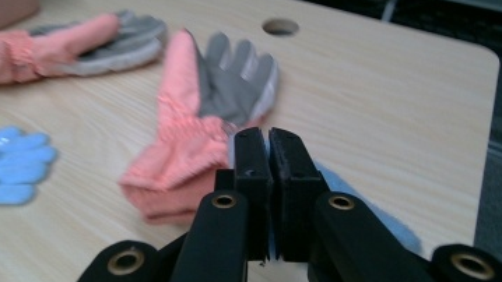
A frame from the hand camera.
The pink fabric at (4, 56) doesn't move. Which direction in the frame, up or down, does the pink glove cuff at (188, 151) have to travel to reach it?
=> Up
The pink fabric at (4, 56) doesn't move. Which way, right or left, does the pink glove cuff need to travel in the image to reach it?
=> Left
